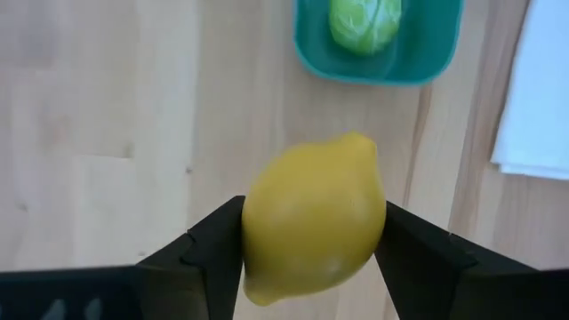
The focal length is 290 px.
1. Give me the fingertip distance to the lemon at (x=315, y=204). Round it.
3 cm.
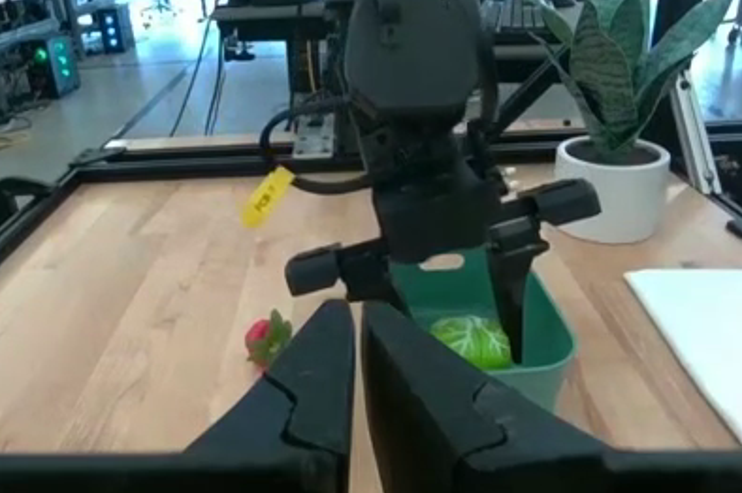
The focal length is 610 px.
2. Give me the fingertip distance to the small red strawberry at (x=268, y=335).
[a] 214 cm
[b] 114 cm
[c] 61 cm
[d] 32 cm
d
